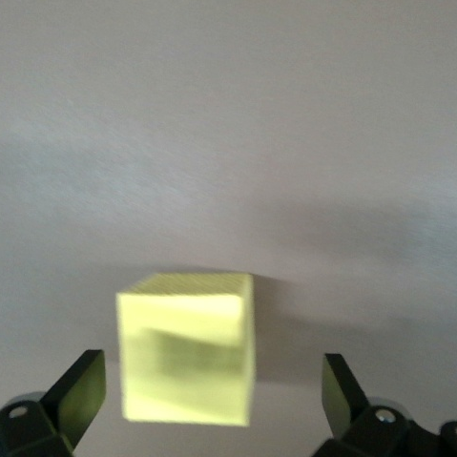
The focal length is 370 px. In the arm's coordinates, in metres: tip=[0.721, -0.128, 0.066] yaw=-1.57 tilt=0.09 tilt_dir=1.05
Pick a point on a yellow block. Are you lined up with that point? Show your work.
Yellow block: pixel (188, 353)
Going straight down, the gripper lands at: (216, 365)
Offset right in the image ≈ -0.013 m
Offset up in the image ≈ 0.006 m
Image right, in the arm's axes = (cos(yaw), sin(yaw)) = (cos(-1.57), sin(-1.57)) = (0.001, -1.000)
Image up, in the arm's axes = (-sin(yaw), cos(yaw)) = (1.000, 0.001)
Move = offset right · image right + offset up · image up = -0.013 · (0.001, -1.000) + 0.006 · (1.000, 0.001) = (0.006, 0.013) m
Goal = tip + move = (0.721, -0.128) + (0.006, 0.013) = (0.727, -0.115) m
Length of the move = √(0.006² + 0.013²) = 0.014 m
Lined up (within 0.02 m)? 0.014 < 0.02, so yes
